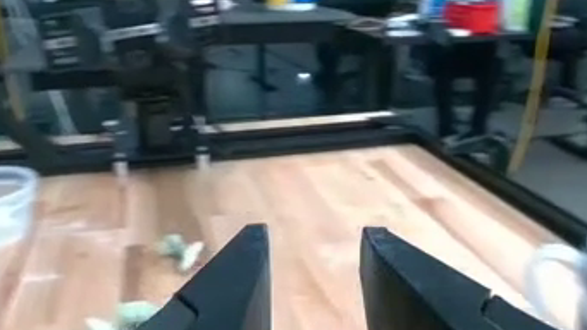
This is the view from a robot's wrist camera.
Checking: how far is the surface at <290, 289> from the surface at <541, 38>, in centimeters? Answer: 258.8
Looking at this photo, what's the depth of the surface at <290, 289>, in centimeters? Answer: 45.9
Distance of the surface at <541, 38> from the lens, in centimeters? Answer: 266.3
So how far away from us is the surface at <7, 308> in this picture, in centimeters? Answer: 43.0
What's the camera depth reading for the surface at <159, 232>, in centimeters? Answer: 55.8
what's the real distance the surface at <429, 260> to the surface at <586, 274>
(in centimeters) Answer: 25.3
